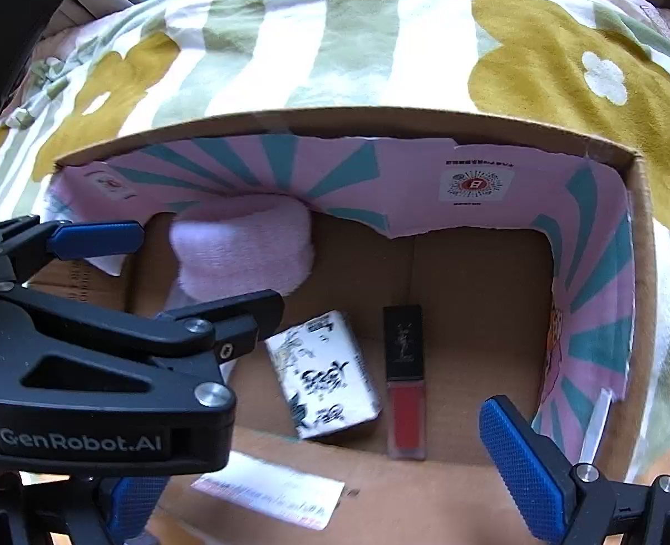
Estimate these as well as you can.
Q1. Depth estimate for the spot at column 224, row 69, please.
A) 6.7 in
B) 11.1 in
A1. B) 11.1 in

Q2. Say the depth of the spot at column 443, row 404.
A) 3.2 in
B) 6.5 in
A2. B) 6.5 in

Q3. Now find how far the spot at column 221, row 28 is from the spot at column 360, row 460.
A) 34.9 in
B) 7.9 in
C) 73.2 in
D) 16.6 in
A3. D) 16.6 in

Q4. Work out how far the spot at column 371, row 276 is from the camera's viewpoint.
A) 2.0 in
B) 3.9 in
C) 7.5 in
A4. C) 7.5 in

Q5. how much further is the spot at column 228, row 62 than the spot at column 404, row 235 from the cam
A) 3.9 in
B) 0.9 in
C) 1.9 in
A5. A) 3.9 in

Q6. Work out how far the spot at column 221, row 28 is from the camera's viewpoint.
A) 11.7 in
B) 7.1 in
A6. A) 11.7 in

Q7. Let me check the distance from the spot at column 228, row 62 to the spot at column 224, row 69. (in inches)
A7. 0.5 in.

